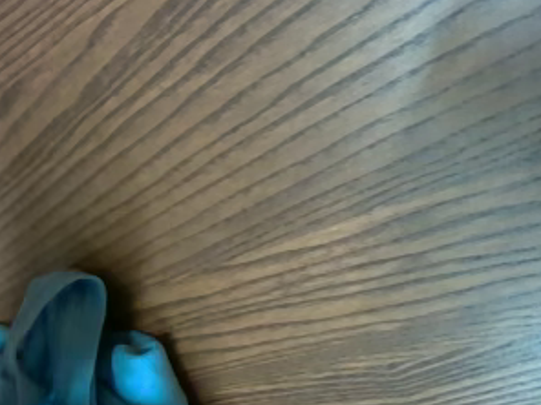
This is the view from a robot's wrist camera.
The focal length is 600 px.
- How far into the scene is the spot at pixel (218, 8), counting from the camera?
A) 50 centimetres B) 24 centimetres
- B
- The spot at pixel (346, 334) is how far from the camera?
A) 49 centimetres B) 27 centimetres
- B
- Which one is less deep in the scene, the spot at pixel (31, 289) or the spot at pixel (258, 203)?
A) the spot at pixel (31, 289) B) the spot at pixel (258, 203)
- B
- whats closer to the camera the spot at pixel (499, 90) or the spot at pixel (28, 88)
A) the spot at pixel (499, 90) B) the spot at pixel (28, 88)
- A
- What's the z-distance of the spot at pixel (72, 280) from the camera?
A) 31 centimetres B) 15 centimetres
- A
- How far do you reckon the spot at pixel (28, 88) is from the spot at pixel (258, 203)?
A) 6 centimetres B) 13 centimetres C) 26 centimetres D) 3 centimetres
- B
